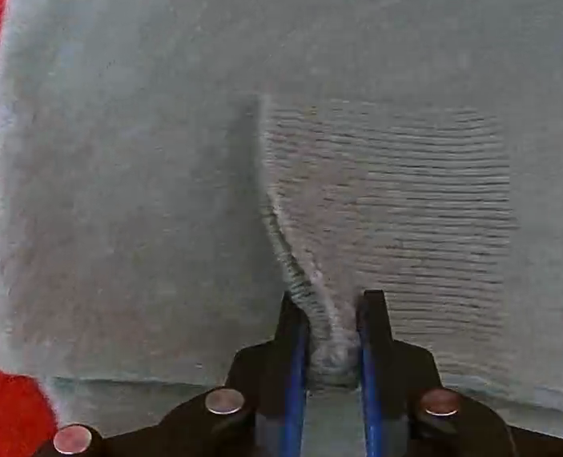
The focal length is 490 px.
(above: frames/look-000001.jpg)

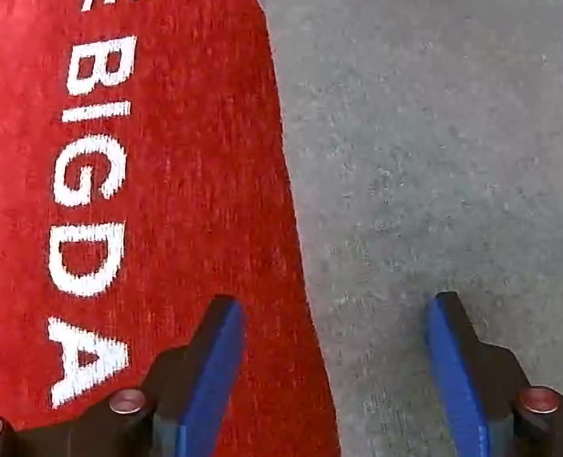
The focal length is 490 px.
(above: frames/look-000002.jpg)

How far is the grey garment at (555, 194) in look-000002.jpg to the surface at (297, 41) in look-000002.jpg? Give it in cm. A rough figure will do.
9 cm
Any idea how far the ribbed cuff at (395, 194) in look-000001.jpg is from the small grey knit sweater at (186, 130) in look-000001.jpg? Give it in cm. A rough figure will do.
6 cm
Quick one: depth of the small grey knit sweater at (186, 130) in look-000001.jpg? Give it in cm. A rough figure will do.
14 cm
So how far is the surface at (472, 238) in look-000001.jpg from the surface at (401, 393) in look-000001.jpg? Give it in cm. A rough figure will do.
7 cm
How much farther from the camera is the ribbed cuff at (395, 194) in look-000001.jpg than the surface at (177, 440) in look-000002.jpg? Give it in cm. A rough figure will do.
7 cm
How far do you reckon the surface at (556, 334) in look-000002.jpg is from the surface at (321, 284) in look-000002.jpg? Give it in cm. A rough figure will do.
7 cm
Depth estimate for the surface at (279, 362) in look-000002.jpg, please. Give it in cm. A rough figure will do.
16 cm
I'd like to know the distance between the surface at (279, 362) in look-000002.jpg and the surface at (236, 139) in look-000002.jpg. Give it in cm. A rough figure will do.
8 cm
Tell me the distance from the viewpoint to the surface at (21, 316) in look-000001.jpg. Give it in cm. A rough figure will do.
13 cm
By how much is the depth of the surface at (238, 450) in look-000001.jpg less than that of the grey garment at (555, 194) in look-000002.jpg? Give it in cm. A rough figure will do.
5 cm
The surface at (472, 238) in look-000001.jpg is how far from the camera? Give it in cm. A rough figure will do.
14 cm
